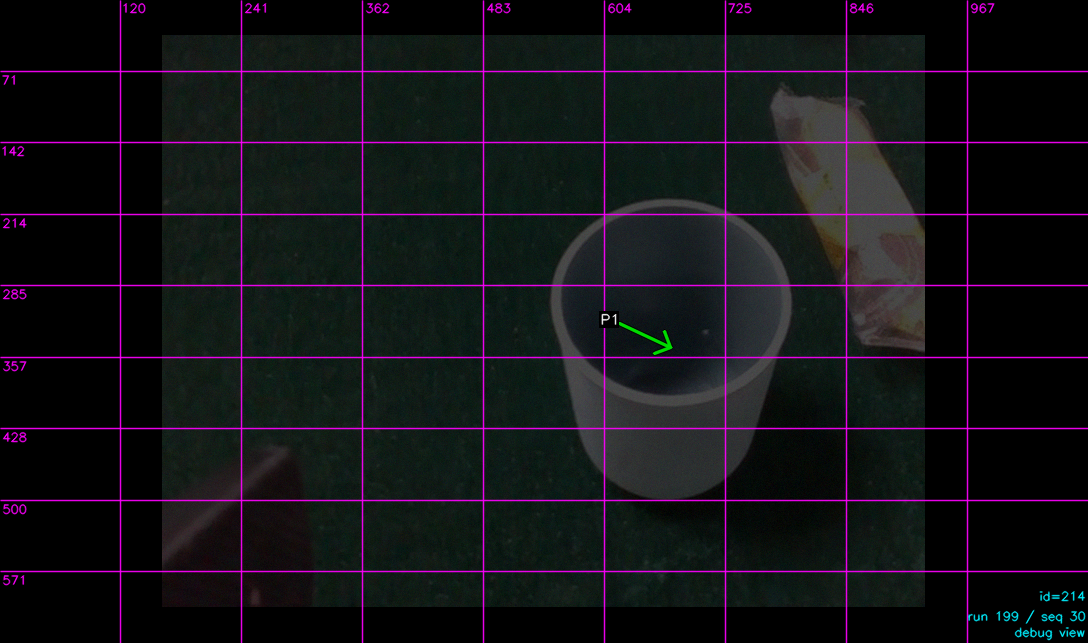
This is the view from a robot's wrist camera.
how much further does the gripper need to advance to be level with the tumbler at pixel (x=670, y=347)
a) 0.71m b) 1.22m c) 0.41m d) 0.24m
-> d)
